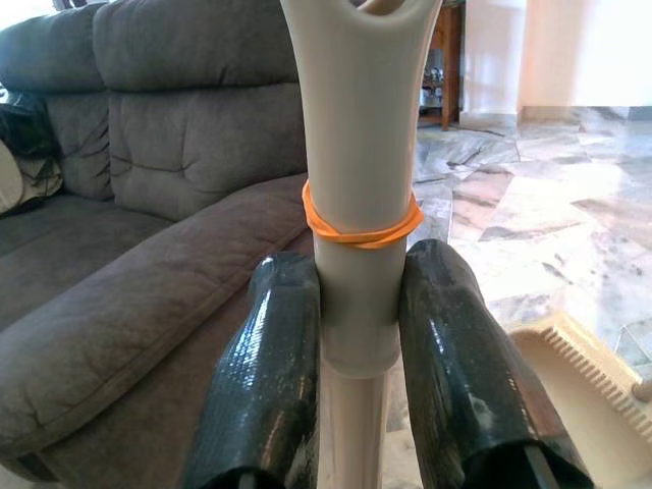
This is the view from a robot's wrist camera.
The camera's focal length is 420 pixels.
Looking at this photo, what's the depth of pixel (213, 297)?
638 millimeters

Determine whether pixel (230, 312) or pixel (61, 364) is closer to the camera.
pixel (61, 364)

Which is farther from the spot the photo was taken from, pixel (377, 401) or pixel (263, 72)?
pixel (263, 72)

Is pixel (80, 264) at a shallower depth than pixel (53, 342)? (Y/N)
N

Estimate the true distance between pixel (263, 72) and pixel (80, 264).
553 millimeters

